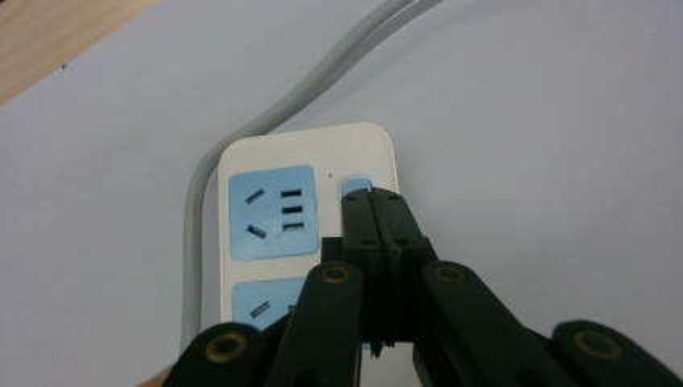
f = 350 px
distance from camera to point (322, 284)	6.9 cm
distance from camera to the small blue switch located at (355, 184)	13.4 cm
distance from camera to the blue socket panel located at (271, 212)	13.4 cm
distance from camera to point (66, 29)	22.8 cm
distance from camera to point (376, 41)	18.1 cm
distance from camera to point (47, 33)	23.0 cm
